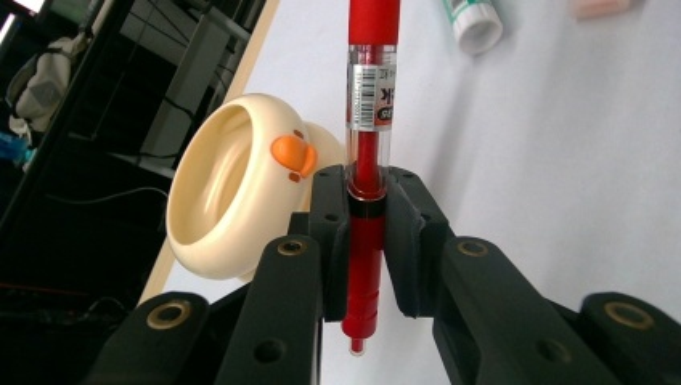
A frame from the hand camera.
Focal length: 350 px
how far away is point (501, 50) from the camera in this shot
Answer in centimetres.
It's 20 centimetres away.
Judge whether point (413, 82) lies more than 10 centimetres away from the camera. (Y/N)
Y.
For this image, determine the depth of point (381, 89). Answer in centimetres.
About 9 centimetres from the camera.
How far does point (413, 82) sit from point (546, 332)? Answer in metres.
Just about 0.21 metres.
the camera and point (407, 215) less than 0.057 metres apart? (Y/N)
N.
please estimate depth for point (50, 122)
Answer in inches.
Close to 34 inches.
